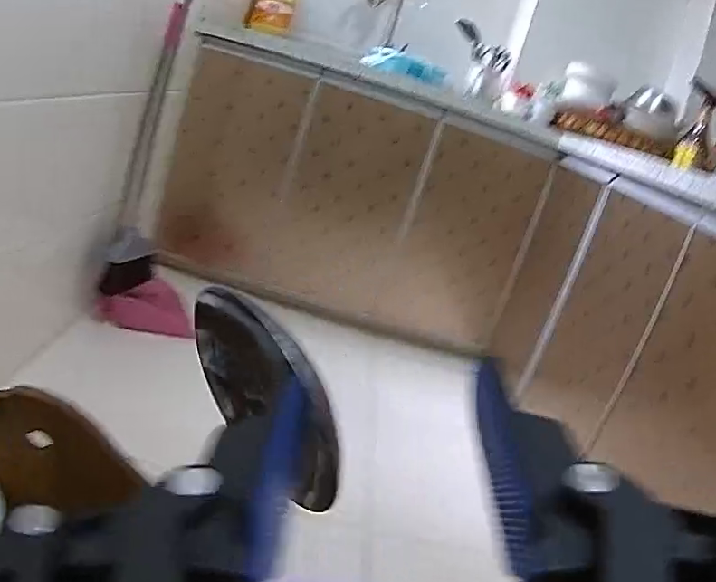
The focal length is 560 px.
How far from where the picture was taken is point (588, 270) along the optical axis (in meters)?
1.19

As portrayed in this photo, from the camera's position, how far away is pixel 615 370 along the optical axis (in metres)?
0.96

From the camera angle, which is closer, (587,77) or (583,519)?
(583,519)

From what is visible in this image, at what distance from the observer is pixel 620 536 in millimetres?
66

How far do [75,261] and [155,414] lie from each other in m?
0.41

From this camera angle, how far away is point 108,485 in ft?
0.62

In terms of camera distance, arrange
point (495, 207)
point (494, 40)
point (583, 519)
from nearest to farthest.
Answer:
point (583, 519), point (495, 207), point (494, 40)

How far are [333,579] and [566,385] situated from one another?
25.26 inches

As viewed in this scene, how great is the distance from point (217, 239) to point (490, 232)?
85.2cm

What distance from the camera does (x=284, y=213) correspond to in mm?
1684

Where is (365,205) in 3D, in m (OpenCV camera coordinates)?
(0.021, -0.256, 1.655)

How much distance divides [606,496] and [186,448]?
109.1cm

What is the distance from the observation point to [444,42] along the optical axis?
1.88 meters

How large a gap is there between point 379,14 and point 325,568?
5.924 feet

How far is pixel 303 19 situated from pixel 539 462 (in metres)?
2.13

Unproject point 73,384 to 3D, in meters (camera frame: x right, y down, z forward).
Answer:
(-0.617, 0.213, 1.091)

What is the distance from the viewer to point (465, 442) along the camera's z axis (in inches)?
53.96

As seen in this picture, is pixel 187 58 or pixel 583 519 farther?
pixel 187 58

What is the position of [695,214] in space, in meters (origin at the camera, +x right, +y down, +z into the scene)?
(0.570, -0.118, 0.815)

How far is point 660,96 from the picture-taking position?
1379mm

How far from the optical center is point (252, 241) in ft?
5.67

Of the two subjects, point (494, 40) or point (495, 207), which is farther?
point (494, 40)

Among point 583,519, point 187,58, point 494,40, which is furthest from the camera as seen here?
point 494,40
